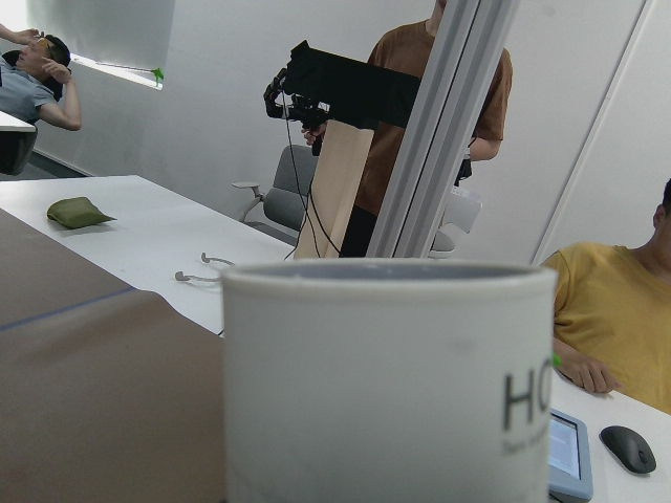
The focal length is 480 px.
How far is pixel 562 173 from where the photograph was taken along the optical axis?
2.188 m

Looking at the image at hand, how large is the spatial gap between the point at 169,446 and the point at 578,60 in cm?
223.2

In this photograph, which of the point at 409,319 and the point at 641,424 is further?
the point at 641,424

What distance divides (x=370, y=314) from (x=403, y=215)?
0.412 m

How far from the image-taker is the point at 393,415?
0.115 meters

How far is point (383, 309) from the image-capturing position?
114 mm

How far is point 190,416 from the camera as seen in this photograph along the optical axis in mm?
547

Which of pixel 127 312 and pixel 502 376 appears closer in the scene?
pixel 502 376

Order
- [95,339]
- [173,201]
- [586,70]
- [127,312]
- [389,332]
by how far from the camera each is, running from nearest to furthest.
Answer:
[389,332] < [95,339] < [127,312] < [173,201] < [586,70]

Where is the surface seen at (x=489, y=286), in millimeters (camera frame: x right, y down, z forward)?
(39, 9, 124)

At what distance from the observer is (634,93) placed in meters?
2.014

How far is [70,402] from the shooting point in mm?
519

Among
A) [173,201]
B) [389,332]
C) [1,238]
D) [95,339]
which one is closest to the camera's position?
[389,332]

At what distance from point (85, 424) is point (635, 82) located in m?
2.300

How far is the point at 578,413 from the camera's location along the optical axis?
0.982 m

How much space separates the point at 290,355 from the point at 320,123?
1219 mm

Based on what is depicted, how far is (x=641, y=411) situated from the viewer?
1065 millimetres

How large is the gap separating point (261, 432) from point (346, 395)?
0.026 m

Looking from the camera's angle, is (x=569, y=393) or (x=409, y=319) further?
(x=569, y=393)

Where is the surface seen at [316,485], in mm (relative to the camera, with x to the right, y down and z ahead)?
(-5, 58, 119)

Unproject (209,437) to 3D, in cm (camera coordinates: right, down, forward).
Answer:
(-13.9, 20.4, 52.6)

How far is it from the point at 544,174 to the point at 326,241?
138.5 cm

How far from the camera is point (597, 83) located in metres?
2.063
